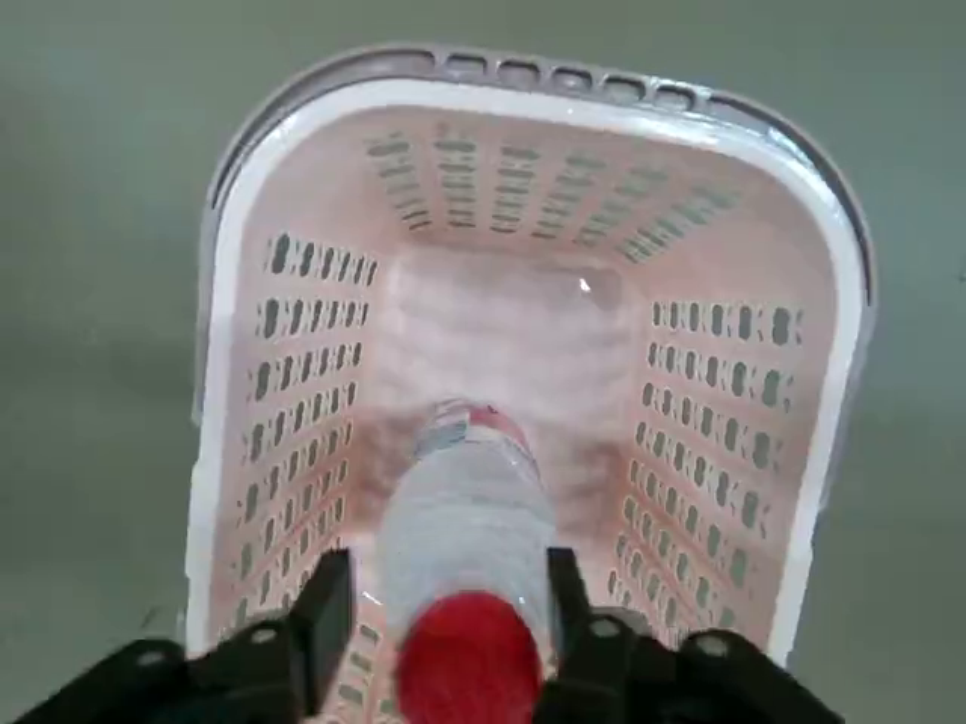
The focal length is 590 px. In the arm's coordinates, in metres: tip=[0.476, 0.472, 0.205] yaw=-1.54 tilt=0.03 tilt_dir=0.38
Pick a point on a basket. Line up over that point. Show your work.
Basket: pixel (619, 257)
Spot straight below the gripper: (452, 569)
Gap right in the image ≈ 0.080 m
Gap up in the image ≈ 0.097 m
Image right, in the arm's axes = (cos(yaw), sin(yaw)) = (cos(-1.54), sin(-1.54)) = (0.031, -1.000)
Image up, in the arm's axes = (-sin(yaw), cos(yaw)) = (1.000, 0.031)
Move = gap right * image right + gap up * image up = 0.080 * (0.031, -1.000) + 0.097 * (1.000, 0.031) = (0.099, -0.077) m
New position = tip + move = (0.476, 0.472) + (0.099, -0.077) = (0.575, 0.395) m
Length of the move = sqrt(0.099^2 + (-0.077)^2) = 0.125 m
Lined up to begin with (within 0.02 m)? 0.125 >= 0.02, so no
